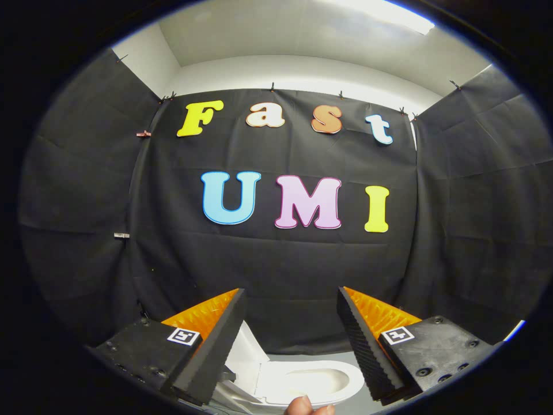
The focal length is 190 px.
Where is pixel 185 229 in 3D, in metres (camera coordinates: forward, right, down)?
(0.906, -0.479, 0.127)

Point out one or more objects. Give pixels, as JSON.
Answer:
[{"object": "toilet lid", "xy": [247, 357]}]

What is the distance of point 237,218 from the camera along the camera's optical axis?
0.93 metres

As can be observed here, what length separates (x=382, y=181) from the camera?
39.13 inches

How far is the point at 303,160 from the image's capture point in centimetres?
98.5

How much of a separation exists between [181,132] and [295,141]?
70.8 cm

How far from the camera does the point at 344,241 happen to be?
0.93 m

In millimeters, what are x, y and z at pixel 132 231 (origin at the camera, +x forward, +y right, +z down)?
(884, -875, 149)

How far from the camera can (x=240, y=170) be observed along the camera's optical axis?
37.80 inches

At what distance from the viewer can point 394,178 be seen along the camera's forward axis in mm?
999

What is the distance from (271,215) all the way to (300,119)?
26.76 inches

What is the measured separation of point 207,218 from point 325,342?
1.14 m

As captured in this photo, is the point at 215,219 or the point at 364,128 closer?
the point at 215,219

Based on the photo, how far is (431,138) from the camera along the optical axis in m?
0.89

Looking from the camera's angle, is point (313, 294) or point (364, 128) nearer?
point (313, 294)

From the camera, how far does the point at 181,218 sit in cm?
91.0

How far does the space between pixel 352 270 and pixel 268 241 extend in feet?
1.60
